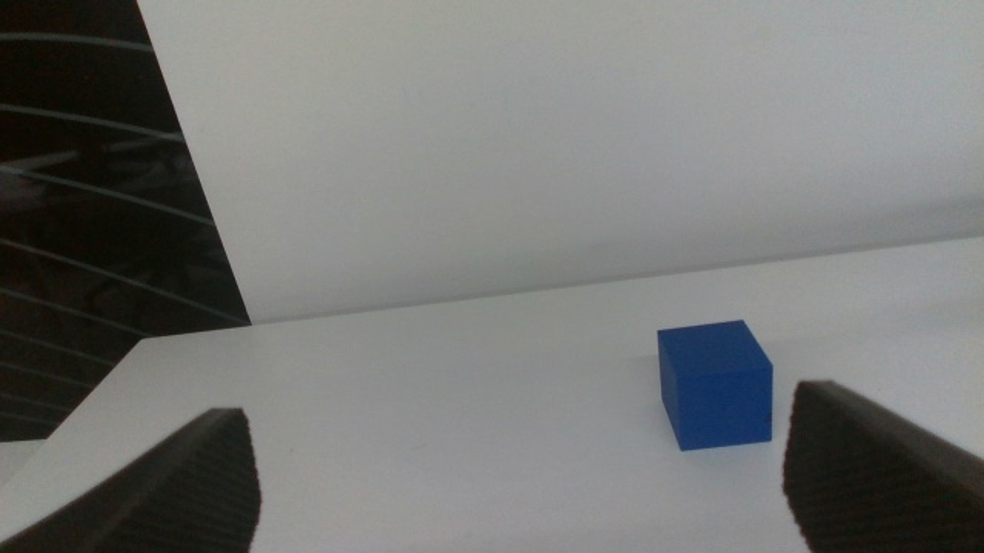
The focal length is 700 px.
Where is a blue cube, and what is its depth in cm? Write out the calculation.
Pixel: (715, 367)
Endpoints: (710, 325), (724, 444)
Span in pixels = √((724 - 710)² + (444 - 325)²) = 120 px
Actual span ≈ 6.6 cm
Depth = focal length × actual span / span in pixels = 700 × 6.6 / 120 = 38.5 cm
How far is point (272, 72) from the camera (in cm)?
56.5
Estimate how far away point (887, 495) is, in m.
0.09
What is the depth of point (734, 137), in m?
0.58
